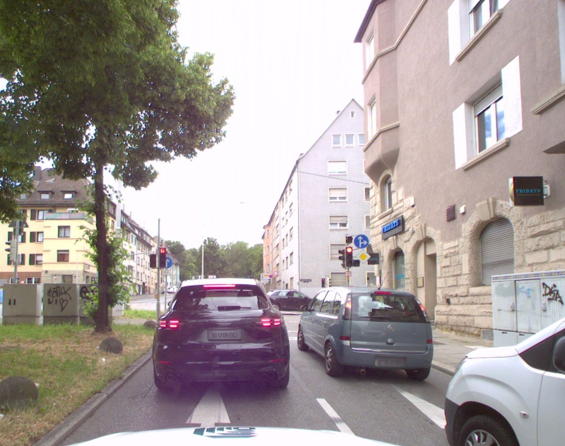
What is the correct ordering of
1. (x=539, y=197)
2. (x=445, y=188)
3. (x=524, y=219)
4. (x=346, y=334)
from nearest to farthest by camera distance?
(x=346, y=334) → (x=539, y=197) → (x=524, y=219) → (x=445, y=188)

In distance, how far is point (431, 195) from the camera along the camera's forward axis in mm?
13964

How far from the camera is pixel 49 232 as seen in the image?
43.5 m

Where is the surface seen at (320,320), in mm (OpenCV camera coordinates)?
(713, 1883, 7388)

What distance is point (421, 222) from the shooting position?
47.5 ft

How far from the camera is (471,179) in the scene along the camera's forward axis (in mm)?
11923

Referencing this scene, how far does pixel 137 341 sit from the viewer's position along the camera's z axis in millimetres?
8834

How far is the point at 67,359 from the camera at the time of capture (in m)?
6.00

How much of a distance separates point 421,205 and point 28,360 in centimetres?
1310

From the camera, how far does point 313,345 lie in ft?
26.3

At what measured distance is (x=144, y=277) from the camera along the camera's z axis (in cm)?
7518

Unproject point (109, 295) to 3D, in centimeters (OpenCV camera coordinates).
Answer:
(-467, 188, 950)

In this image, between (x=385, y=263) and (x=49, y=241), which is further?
(x=49, y=241)

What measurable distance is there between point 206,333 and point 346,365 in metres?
2.78

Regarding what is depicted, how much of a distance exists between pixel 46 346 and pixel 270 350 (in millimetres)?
5308

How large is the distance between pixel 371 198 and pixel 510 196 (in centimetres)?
1009

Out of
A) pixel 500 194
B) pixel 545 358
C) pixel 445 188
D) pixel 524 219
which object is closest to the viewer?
pixel 545 358

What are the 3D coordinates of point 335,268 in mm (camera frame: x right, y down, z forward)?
(4853, 4331, 37030)

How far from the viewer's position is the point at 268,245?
65.5 meters

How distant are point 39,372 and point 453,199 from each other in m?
11.9

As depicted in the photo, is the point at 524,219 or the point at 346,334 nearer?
the point at 346,334

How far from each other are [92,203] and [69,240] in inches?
1588

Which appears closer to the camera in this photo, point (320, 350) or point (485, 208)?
point (320, 350)
